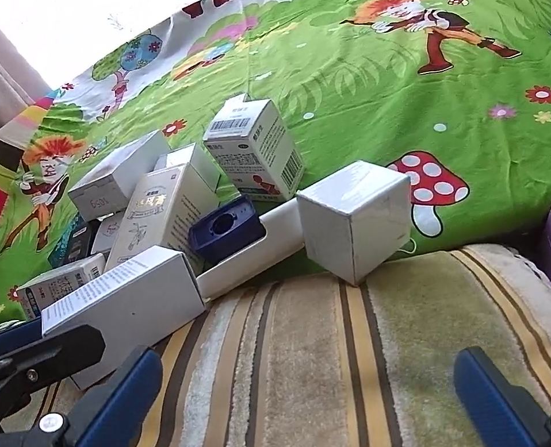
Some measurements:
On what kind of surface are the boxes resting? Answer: The boxes are resting on soft fabrics, one printed with colourful cartoon figures and another with stripes.
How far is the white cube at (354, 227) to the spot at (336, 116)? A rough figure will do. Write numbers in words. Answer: nineteen centimetres
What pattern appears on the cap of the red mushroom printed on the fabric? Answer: White spots
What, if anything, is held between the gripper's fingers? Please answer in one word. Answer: Nothing
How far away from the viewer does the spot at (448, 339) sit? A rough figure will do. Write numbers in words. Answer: eleven centimetres
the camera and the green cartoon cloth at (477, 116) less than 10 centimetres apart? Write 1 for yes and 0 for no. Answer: 0
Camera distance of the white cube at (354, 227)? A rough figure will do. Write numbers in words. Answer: fourteen centimetres
